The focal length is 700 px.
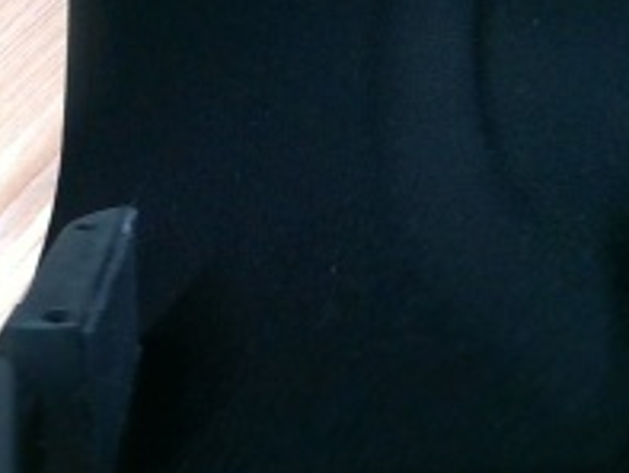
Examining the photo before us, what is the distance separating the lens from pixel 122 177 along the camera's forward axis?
0.187m

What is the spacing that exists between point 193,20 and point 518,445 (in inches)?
5.52

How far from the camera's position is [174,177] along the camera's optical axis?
0.599ft

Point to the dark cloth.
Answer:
(429, 161)

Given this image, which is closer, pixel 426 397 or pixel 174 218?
pixel 426 397

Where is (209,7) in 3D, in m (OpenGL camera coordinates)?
(-0.030, 0.065, -0.194)

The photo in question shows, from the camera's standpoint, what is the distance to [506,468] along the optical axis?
11.0 cm

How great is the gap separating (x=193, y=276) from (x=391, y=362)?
0.186ft

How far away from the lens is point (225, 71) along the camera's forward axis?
191mm

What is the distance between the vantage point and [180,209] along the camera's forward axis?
177 mm

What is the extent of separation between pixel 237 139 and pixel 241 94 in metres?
0.014

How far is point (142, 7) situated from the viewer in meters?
0.196

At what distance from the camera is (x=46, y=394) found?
75mm

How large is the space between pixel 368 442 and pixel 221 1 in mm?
129

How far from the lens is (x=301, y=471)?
0.399 ft

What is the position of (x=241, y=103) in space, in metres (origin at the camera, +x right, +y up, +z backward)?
(-0.020, 0.036, -0.187)
